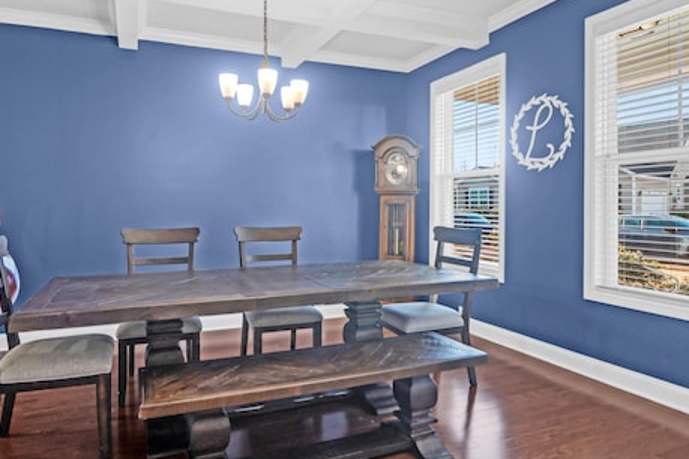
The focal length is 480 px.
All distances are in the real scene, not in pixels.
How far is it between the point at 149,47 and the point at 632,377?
4.38m

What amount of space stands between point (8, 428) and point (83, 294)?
2.74ft

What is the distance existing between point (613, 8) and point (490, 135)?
138 cm

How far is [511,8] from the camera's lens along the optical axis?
146 inches

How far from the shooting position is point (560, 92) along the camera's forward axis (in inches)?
136

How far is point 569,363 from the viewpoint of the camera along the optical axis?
3.45 m

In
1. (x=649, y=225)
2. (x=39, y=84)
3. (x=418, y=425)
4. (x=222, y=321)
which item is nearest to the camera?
(x=418, y=425)

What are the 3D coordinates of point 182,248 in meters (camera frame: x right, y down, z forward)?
(-1.44, 0.16, 4.15)

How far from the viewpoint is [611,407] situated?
9.38ft

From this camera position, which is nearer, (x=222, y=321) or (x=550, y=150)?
(x=550, y=150)

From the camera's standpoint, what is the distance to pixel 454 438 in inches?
96.7

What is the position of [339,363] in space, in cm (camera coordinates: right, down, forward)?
(-3, 59, 216)

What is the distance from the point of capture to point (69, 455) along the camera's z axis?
2165 mm

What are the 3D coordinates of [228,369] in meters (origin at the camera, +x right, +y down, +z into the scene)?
(-0.50, 0.60, 2.06)

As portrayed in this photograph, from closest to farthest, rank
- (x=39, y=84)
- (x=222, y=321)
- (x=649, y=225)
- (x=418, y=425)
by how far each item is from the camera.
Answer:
1. (x=418, y=425)
2. (x=649, y=225)
3. (x=39, y=84)
4. (x=222, y=321)

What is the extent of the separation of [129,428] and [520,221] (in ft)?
10.1

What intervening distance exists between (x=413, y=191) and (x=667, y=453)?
9.42 ft

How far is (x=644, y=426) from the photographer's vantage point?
8.64ft

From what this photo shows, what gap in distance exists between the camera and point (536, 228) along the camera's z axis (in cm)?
372

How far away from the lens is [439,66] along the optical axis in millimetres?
4696

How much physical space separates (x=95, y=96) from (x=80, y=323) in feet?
8.91

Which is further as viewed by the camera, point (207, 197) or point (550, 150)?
point (207, 197)

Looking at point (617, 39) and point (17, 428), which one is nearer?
point (17, 428)
